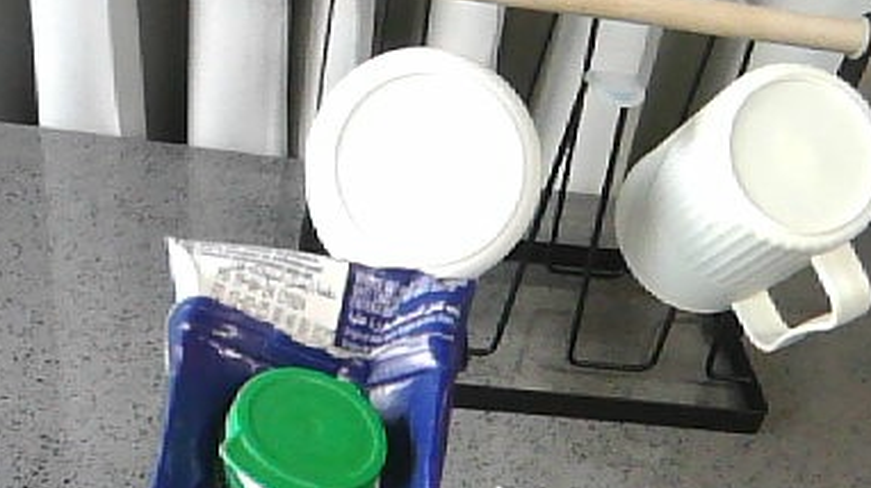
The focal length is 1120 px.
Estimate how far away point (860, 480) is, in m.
0.52
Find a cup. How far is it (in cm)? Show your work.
Pixel: (767, 183)
Opposite edges: (689, 118), (859, 315)
Size in pixels = √((859 − 689)² + (315 − 118)²) = 260 px
True size ≈ 10.1 cm
Depth = focal length × true size / size in pixels = 1120 × 10.1 / 260 = 43.5 cm
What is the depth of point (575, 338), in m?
0.55
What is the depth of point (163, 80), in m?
0.64
